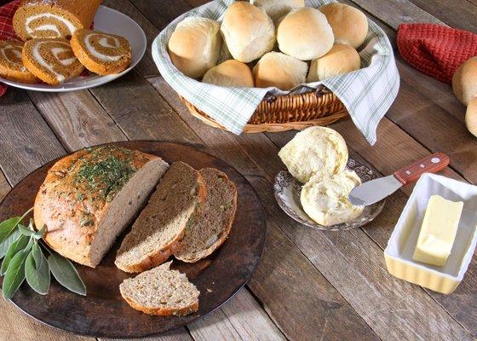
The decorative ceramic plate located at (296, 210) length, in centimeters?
Approx. 14.3 centimeters
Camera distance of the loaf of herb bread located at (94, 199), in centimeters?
Approx. 109.9 centimeters
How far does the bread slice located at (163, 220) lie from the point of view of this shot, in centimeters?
Approx. 113.5 centimeters
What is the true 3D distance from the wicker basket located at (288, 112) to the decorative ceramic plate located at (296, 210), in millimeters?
Approx. 173 millimeters
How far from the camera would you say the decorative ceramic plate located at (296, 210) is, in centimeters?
Approx. 116.4 centimeters
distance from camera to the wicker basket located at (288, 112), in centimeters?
Approx. 127.4 centimeters
